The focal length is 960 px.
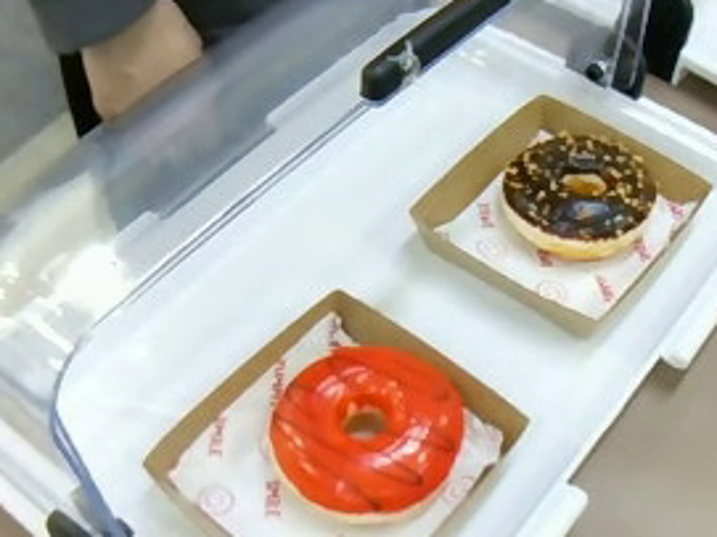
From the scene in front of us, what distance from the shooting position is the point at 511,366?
509 mm

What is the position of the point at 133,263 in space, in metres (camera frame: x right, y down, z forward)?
(-0.085, -0.003, 0.356)

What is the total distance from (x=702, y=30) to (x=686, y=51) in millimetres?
73

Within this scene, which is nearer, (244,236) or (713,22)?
(244,236)

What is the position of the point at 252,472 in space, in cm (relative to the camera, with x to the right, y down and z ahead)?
(-5.4, 10.1, 47.3)

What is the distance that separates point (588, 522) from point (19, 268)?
0.975 feet

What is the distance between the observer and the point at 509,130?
0.598 m

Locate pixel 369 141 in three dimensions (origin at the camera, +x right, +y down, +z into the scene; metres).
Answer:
(0.006, -0.083, 0.623)

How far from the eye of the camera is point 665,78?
2.204ft

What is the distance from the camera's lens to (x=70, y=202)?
37.5 centimetres

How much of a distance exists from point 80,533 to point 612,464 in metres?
0.270

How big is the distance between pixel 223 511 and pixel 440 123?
302mm

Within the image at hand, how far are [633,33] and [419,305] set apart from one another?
232 millimetres

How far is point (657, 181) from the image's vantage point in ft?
1.931

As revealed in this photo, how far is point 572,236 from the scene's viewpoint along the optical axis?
54.4cm

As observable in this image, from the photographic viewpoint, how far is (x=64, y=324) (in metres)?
0.342

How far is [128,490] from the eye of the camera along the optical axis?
0.467m

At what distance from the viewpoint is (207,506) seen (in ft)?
1.519

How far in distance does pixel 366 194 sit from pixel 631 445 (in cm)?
22.3
